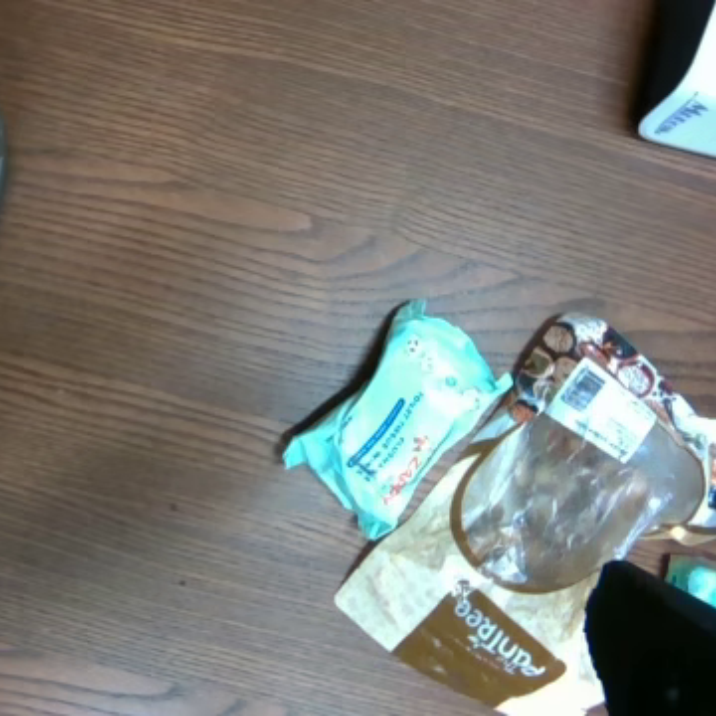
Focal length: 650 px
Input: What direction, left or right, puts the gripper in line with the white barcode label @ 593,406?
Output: right
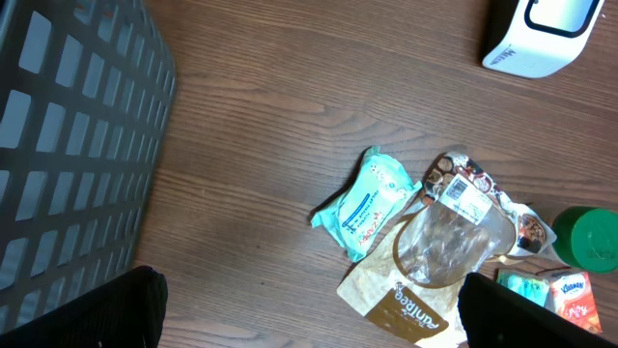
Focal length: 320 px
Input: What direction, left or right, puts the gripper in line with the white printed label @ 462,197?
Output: right
